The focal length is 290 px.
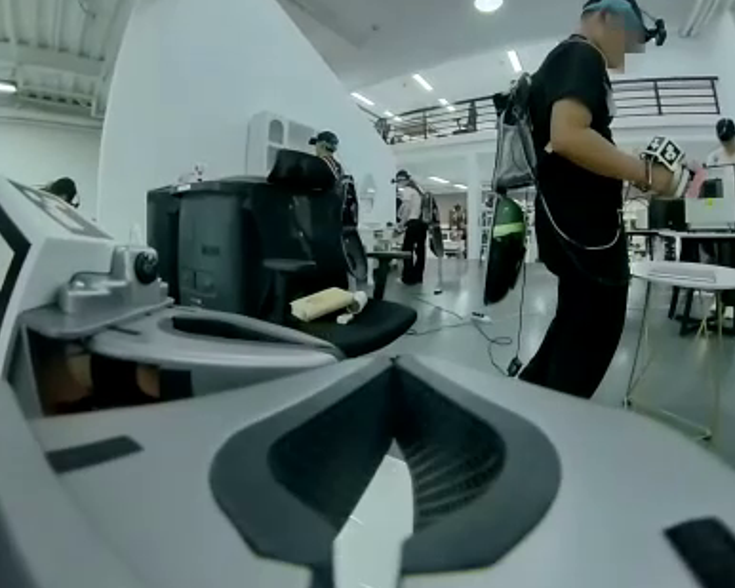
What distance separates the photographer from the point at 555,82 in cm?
54.4

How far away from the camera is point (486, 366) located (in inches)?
64.95

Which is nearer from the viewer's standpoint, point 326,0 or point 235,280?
point 235,280

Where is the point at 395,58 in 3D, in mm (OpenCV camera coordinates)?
(563, -5828, 5537)

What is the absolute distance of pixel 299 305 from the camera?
3.694 ft

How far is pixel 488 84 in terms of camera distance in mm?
5414

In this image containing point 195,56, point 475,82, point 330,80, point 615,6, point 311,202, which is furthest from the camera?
point 475,82

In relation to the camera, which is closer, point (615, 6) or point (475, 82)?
point (615, 6)

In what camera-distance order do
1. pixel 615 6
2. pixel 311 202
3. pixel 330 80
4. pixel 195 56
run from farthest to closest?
pixel 330 80 > pixel 195 56 > pixel 311 202 > pixel 615 6

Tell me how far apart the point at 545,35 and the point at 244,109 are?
6310 mm

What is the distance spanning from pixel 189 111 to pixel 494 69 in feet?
22.081

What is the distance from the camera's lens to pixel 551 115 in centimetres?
57.1

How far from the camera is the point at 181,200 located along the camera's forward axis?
1326mm

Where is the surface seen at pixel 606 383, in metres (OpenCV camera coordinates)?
(1.199, 0.539, 1.218)

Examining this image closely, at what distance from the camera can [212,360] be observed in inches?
4.08

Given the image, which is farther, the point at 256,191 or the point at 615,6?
the point at 256,191

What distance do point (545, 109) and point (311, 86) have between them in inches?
130.16

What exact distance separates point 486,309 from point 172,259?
2577mm

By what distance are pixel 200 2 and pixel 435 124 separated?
5.632 meters

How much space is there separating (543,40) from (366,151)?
4945 millimetres

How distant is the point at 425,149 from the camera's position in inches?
223.27

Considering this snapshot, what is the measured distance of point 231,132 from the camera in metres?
2.295

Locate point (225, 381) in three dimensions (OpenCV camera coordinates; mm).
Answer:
(-53, 34, 106)
